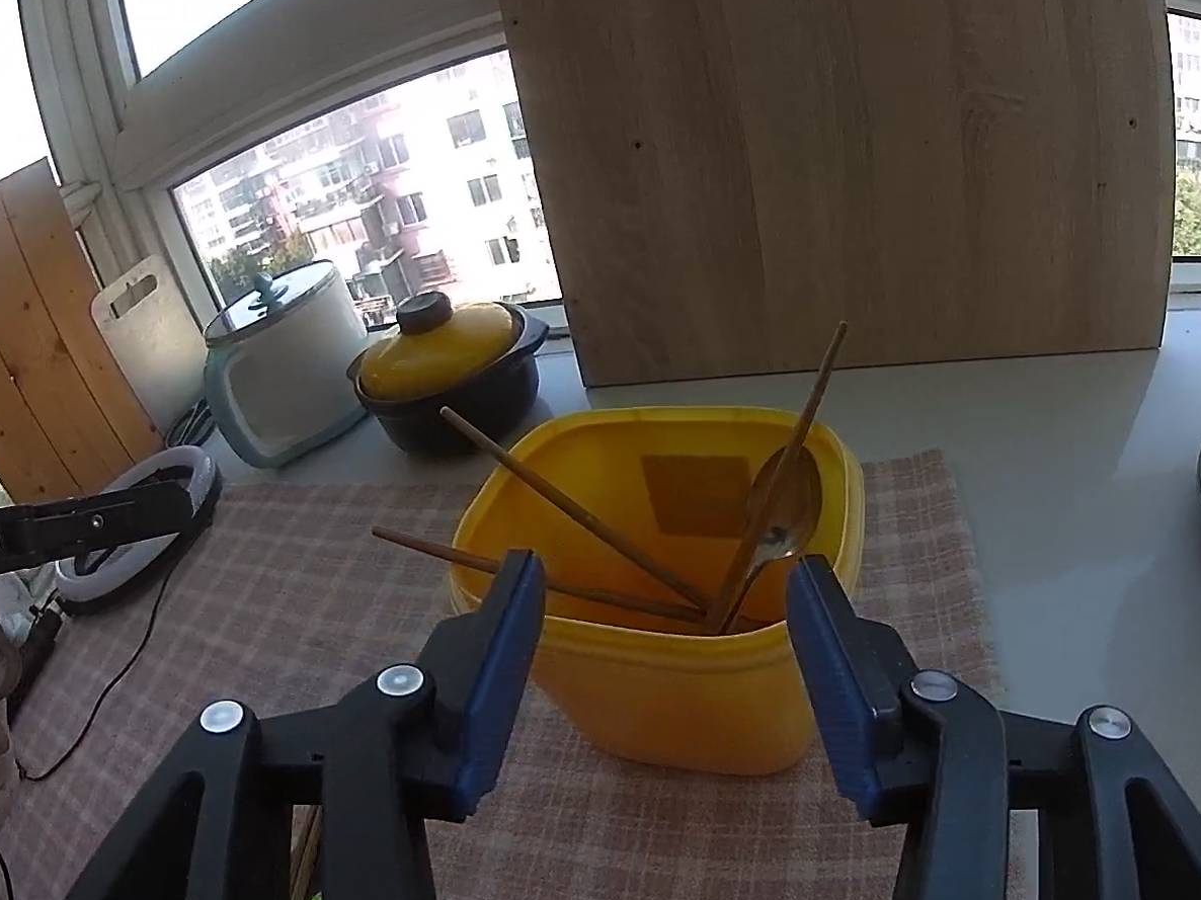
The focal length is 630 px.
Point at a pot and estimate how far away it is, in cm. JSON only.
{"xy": [470, 360], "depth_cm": 48.4}
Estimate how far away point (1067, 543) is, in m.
0.32
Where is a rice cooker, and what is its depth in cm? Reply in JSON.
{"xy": [278, 393], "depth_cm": 52.7}
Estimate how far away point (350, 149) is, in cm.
61.1
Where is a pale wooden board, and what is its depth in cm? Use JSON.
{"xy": [886, 100], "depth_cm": 40.7}
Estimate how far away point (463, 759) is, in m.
0.07
